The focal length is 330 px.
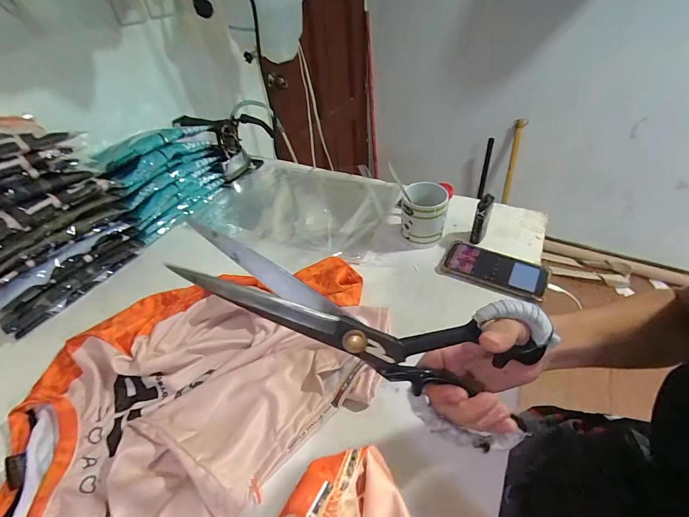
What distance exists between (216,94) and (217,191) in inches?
13.68

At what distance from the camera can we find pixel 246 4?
659mm

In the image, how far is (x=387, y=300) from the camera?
54.4 cm

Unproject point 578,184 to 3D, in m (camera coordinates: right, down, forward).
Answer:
(1.141, -0.360, 1.625)

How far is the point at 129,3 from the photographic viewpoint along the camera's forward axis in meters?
0.68

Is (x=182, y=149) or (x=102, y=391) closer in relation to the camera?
(x=102, y=391)

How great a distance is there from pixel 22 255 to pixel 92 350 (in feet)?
0.65

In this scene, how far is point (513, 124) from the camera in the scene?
1.53 meters

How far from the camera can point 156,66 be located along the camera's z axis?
0.76m

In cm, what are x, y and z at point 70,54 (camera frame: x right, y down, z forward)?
(-52.9, -39.3, 64.5)

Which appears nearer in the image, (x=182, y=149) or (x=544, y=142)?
(x=182, y=149)

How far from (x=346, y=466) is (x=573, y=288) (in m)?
1.79

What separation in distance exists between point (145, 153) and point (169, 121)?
0.764 feet

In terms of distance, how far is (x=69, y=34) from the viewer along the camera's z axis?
633 millimetres

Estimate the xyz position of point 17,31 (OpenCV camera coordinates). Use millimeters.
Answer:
(-563, -389, 574)

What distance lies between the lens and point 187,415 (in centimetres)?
42.5

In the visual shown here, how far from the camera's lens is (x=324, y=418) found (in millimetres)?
422

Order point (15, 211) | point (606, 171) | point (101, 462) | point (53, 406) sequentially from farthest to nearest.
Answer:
1. point (606, 171)
2. point (15, 211)
3. point (53, 406)
4. point (101, 462)

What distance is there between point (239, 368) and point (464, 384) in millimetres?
316

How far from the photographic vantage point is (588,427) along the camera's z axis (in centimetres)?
41.9

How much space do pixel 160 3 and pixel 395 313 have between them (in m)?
0.80

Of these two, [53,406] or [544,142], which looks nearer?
[53,406]

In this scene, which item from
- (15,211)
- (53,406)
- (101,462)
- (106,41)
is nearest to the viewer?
(101,462)
